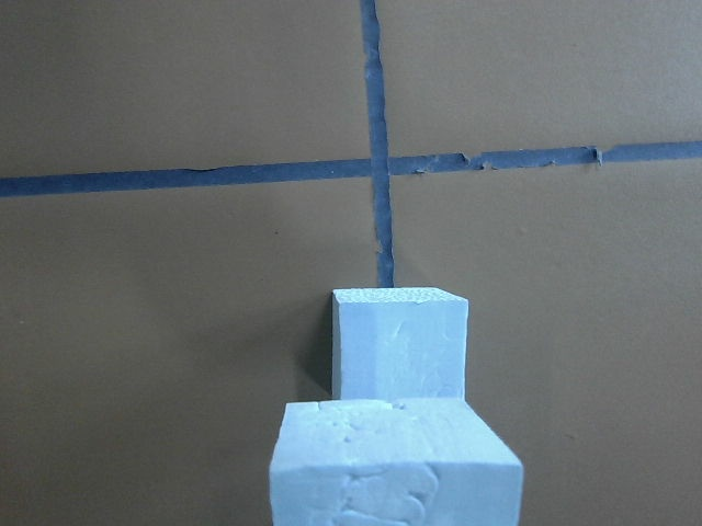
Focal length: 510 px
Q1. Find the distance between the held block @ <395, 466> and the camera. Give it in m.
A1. ~0.130 m

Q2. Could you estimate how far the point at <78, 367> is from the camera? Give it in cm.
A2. ~27.4 cm

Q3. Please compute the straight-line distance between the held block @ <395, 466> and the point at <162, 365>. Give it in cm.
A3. ~18.8 cm

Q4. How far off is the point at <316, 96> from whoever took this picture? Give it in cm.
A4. ~27.7 cm

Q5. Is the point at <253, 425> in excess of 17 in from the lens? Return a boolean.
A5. false

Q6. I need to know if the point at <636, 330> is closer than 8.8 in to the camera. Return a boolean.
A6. false

